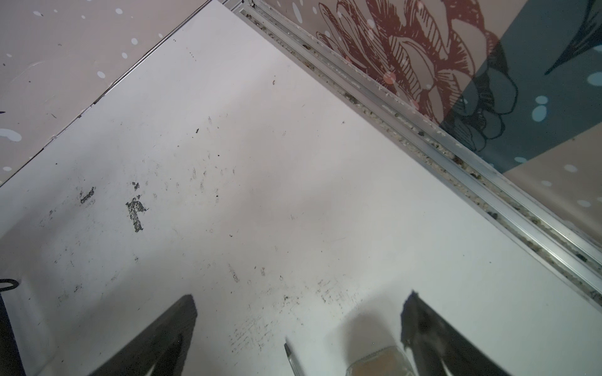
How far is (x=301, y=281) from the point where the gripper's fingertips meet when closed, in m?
0.125

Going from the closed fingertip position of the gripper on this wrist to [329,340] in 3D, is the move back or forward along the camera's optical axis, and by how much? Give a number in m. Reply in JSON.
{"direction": "forward", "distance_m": 0.099}

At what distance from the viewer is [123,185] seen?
0.292 m

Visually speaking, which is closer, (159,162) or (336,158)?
(336,158)

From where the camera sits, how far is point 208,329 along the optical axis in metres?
0.217

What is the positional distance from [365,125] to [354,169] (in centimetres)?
5.2

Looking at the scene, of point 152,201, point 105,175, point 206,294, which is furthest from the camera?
point 105,175

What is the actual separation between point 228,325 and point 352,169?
19.8cm

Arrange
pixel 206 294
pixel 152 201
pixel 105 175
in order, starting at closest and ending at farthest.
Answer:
pixel 206 294, pixel 152 201, pixel 105 175

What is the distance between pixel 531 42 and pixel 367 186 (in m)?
0.154

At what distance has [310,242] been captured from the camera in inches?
8.69

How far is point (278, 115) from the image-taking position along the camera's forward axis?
0.900 feet

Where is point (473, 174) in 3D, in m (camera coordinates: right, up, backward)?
(0.202, 0.012, -0.246)

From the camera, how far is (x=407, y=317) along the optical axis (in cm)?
9.3

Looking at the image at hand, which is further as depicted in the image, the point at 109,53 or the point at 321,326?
the point at 109,53

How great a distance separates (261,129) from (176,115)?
138 mm

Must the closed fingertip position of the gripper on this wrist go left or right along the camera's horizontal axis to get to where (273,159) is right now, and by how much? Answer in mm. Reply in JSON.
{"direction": "left", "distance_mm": 31}

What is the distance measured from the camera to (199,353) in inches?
8.33

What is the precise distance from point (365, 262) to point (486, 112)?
0.186 metres

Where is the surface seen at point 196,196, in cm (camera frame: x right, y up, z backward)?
(-13.0, -1.4, -26.4)

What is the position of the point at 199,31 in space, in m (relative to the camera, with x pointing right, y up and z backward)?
(-0.167, 0.239, -0.352)

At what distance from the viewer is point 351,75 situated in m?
0.317

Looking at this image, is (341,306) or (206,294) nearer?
(341,306)

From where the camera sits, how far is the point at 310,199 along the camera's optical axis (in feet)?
0.767

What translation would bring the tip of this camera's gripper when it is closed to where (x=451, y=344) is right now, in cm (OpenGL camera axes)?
(4.9, 0.3, 2.8)

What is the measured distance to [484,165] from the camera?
0.250m

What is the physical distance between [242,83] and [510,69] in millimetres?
289
